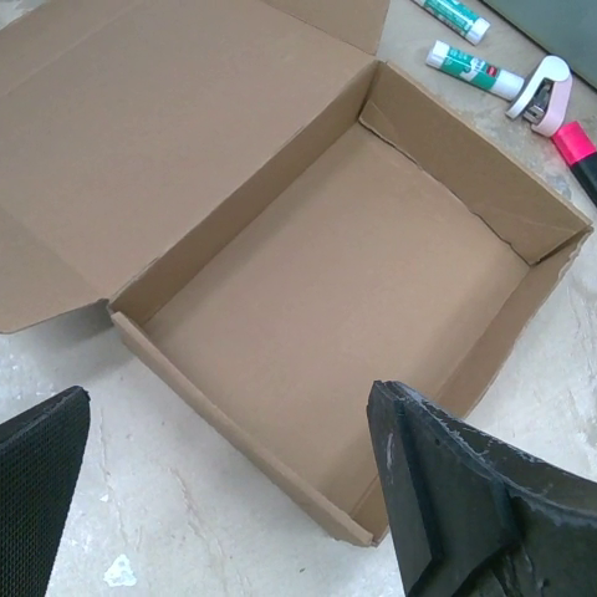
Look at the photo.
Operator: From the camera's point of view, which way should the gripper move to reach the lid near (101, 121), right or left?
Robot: left
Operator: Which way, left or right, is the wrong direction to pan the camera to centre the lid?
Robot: right
